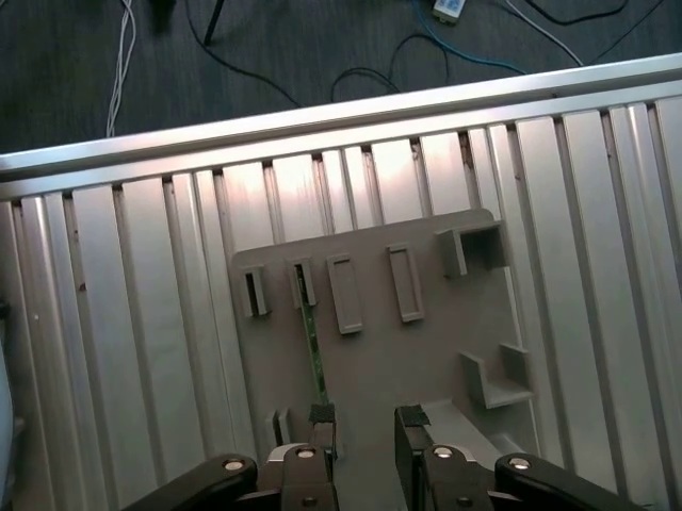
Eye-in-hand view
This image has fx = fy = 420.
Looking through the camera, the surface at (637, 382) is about 13.2 inches away.
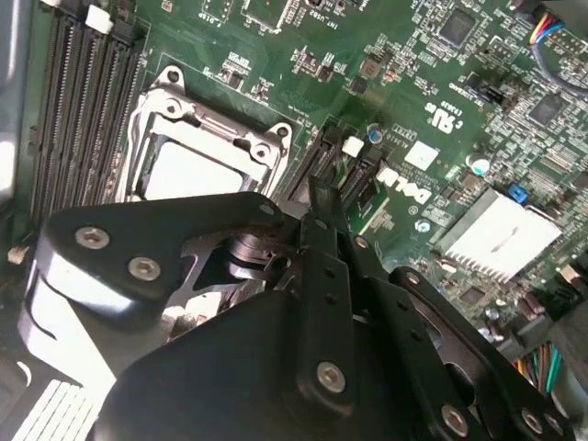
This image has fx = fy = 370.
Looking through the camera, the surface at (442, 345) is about 4.1 inches away.
